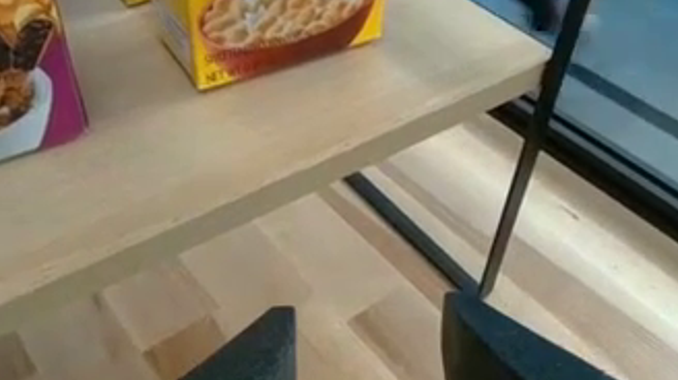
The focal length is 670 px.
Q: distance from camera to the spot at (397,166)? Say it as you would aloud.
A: Forty-three centimetres.
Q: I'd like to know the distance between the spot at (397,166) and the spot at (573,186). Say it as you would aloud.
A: Eleven centimetres.
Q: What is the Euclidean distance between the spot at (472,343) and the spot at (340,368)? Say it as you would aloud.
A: Twenty-four centimetres.
